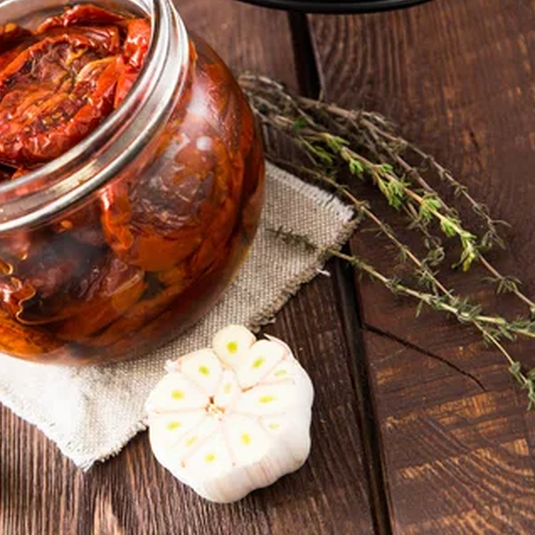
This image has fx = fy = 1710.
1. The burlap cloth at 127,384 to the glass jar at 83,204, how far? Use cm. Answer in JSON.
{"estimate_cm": 9.0}
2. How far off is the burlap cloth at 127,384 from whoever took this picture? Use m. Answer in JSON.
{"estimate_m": 0.558}
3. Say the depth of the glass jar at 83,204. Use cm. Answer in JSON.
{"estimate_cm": 49.2}
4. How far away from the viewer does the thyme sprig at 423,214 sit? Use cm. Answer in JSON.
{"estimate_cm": 53.8}
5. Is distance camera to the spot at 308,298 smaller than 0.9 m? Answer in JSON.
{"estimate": true}
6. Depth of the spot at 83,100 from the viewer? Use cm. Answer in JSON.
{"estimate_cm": 50.9}
